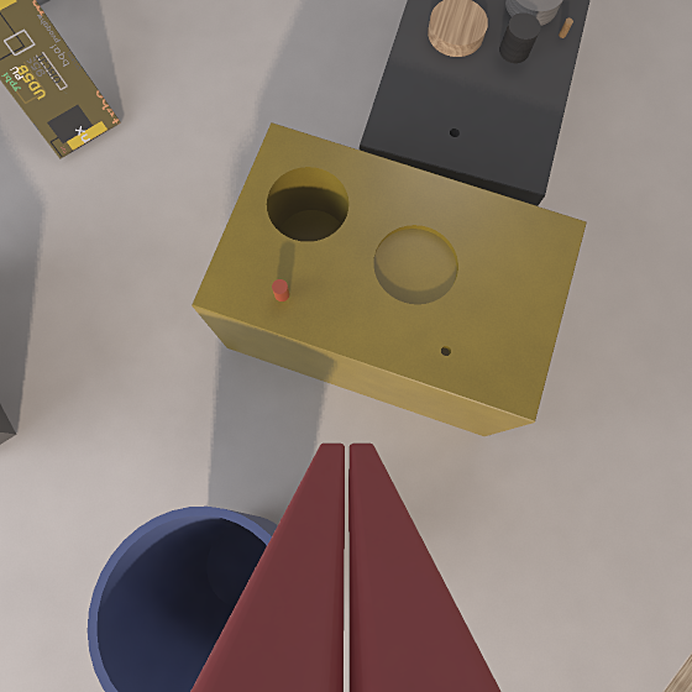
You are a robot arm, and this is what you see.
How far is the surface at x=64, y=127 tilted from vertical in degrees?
59

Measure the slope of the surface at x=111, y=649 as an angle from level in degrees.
85

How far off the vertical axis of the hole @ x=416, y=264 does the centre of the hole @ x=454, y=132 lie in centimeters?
10

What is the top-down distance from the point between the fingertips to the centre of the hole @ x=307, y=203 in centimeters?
12

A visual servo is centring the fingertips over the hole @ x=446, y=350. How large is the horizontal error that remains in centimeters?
7

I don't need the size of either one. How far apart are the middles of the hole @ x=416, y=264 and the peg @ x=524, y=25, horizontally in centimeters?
16

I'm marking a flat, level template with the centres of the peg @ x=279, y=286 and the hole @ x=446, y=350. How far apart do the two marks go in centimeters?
7

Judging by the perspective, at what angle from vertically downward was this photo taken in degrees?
14

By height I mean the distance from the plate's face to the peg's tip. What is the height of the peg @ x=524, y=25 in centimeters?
2

